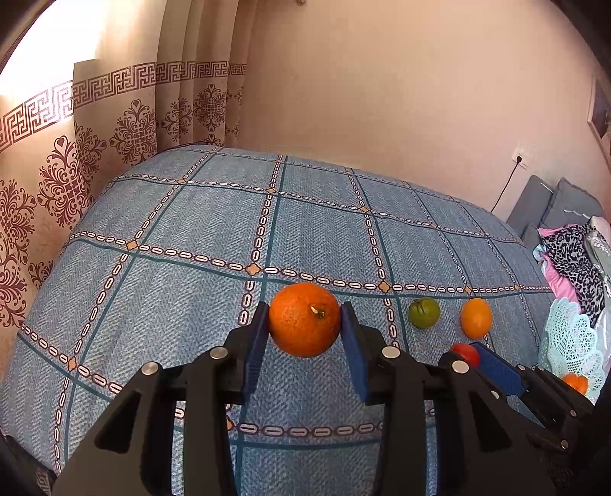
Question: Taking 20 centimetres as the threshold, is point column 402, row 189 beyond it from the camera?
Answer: Yes.

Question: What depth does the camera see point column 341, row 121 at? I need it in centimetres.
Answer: 91

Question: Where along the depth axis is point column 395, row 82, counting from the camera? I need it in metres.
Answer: 0.76

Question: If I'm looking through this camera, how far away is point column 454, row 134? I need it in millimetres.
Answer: 867

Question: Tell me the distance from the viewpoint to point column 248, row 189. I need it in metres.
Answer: 0.29

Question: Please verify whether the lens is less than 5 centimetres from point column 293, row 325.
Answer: No.

